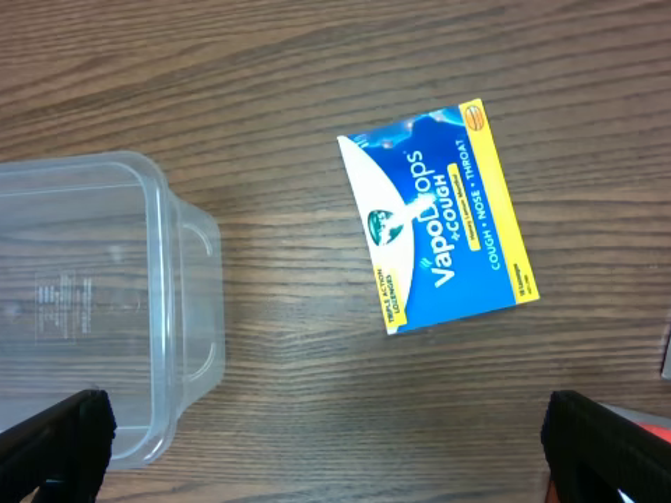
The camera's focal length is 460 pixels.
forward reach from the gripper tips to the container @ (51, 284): 0.192 m.
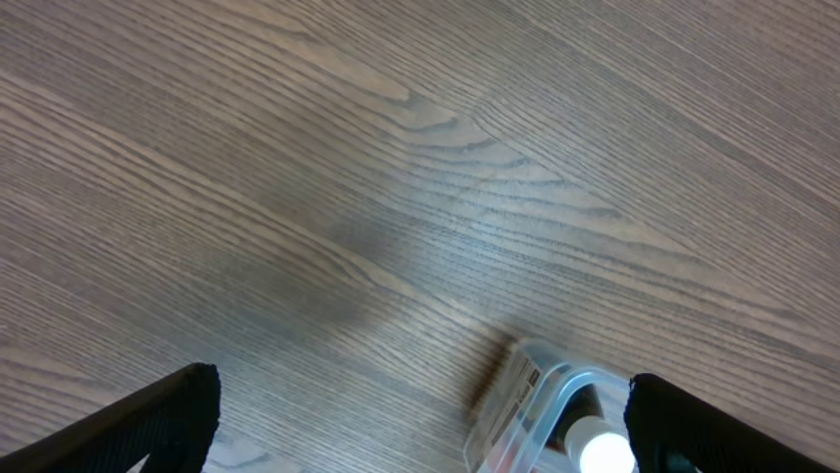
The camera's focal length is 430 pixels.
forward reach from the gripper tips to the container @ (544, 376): 0.120 m.
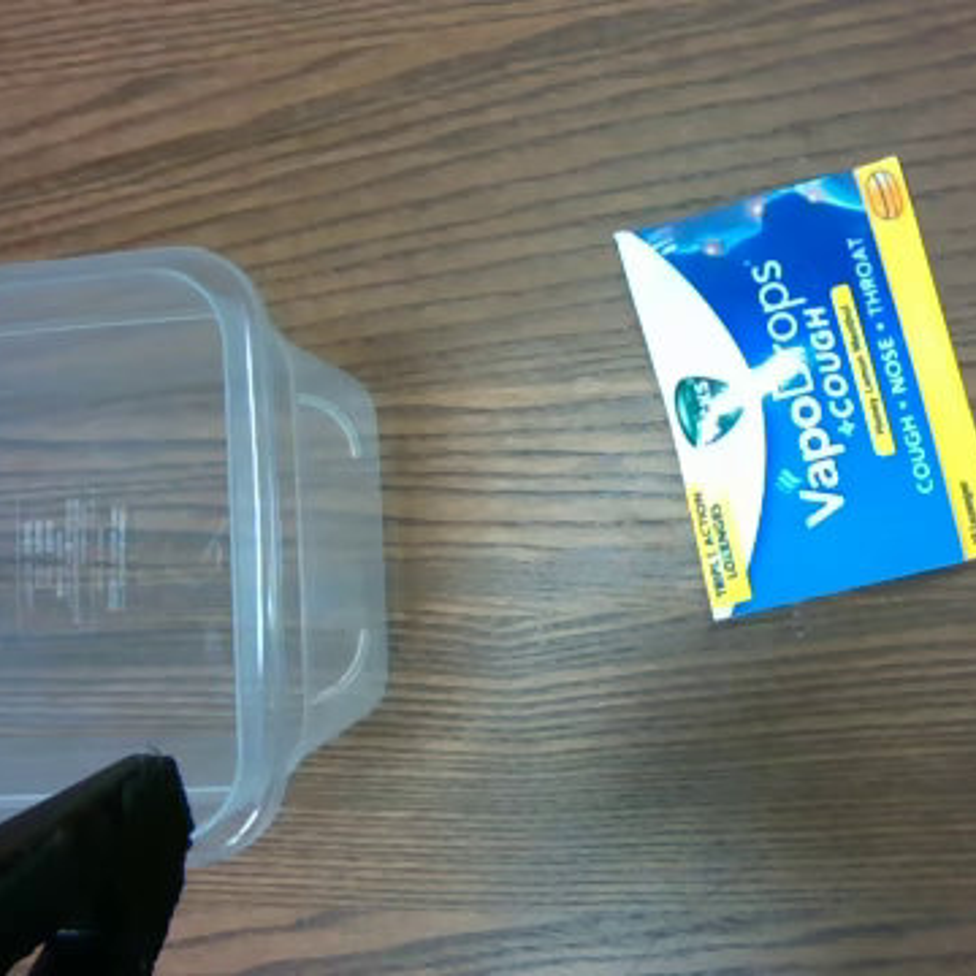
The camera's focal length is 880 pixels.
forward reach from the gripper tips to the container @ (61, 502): 0.197 m.
